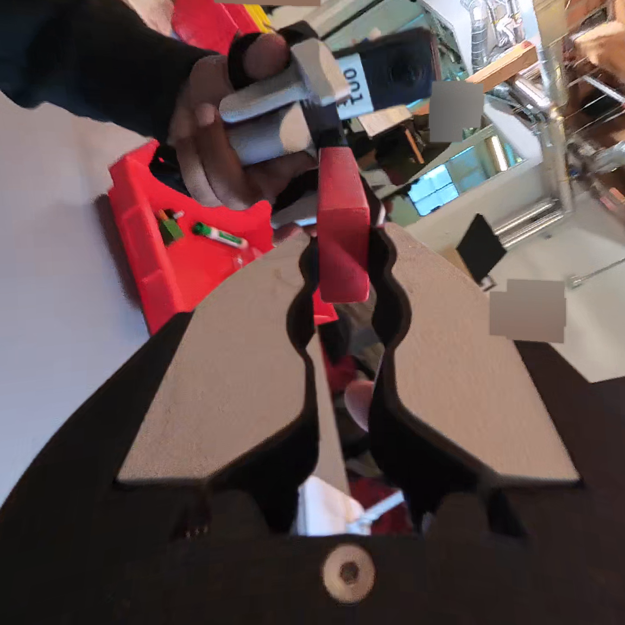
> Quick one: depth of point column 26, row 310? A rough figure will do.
Point column 26, row 310 sits about 35 cm away.
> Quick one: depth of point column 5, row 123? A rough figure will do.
Point column 5, row 123 sits about 41 cm away.
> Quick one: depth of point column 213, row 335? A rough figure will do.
Point column 213, row 335 sits about 9 cm away.
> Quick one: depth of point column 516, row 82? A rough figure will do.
Point column 516, row 82 sits about 426 cm away.
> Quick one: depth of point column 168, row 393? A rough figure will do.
Point column 168, row 393 sits about 8 cm away.
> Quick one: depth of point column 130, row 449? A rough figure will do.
Point column 130, row 449 sits about 7 cm away.
